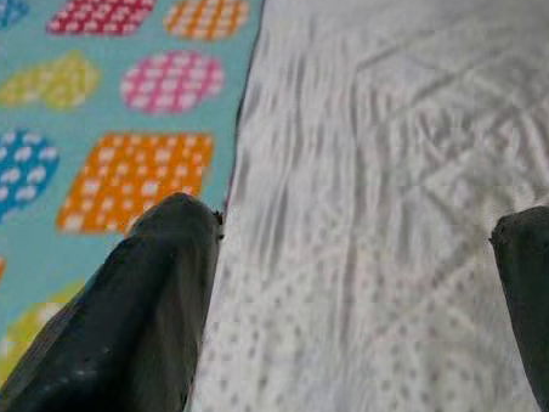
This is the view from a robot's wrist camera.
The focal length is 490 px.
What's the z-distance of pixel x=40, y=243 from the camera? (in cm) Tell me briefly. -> Close to 46.9 cm.
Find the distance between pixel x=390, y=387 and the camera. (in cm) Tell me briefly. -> Close to 36.0 cm.
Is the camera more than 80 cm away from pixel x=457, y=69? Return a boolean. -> False
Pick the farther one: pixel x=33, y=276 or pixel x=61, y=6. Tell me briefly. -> Pixel x=61, y=6 sits farther back.
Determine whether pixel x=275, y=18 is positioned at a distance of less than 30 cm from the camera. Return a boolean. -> False
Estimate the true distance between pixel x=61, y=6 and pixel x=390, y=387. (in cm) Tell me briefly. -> Roughly 70.0 cm.
